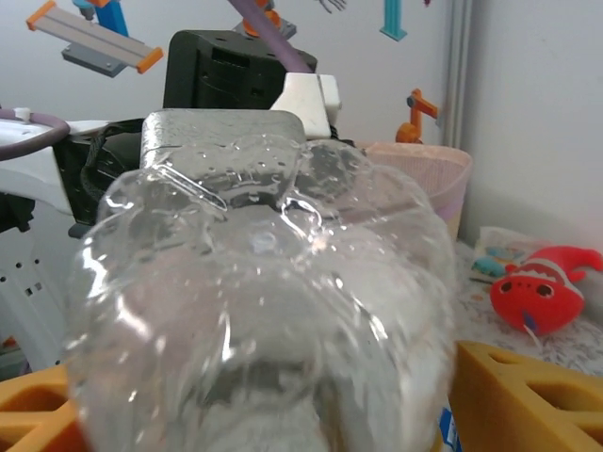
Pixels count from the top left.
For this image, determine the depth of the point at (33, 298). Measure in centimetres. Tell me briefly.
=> Seen from the camera, the point at (33, 298) lies at a depth of 38.7 cm.
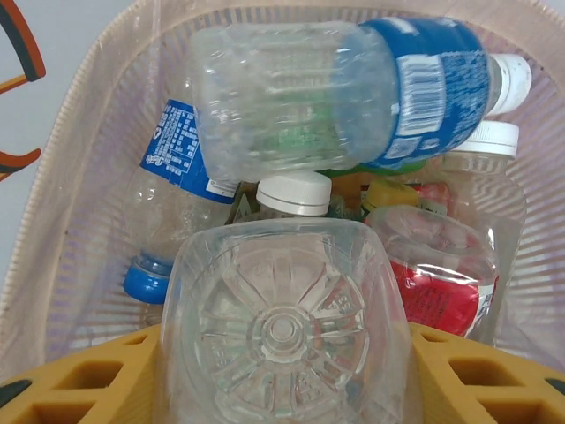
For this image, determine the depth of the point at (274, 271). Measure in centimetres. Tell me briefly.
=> Seen from the camera, the point at (274, 271) lies at a depth of 9.5 cm.
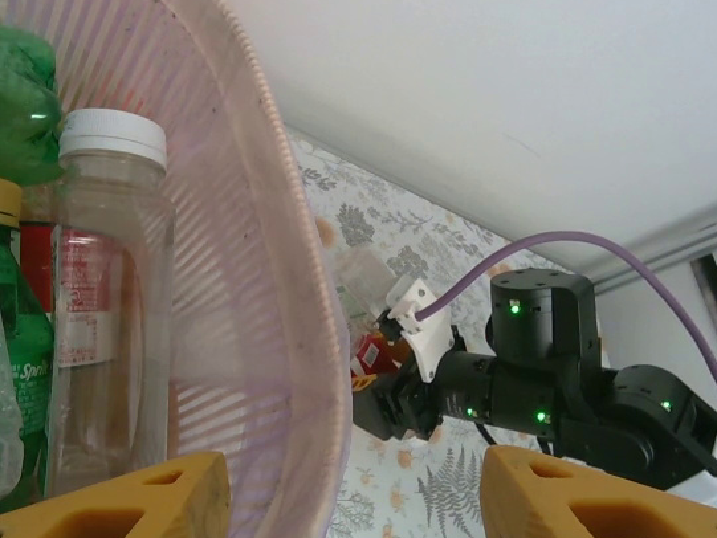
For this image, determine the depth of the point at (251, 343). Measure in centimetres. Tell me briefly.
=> Seen from the camera, the point at (251, 343) lies at a depth of 18.6 cm.
